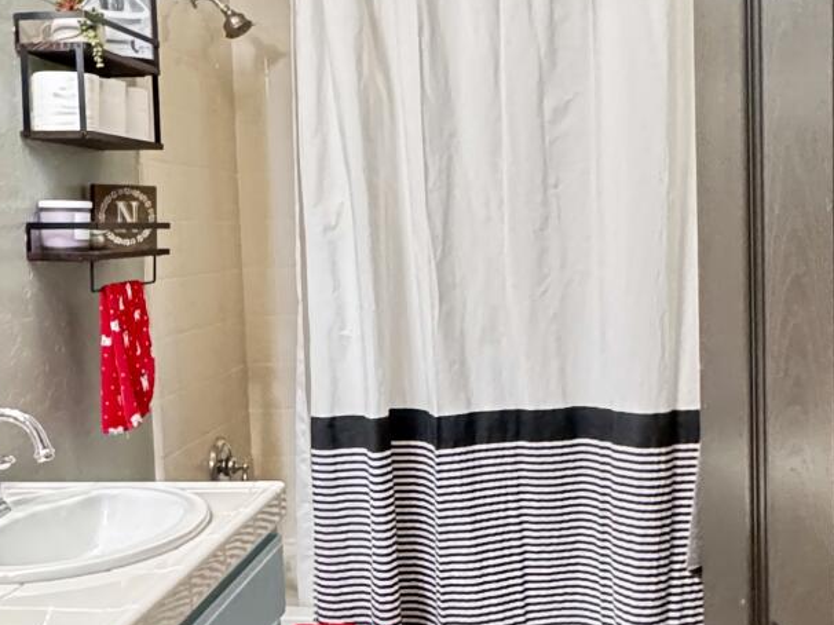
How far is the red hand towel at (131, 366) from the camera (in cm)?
241.1
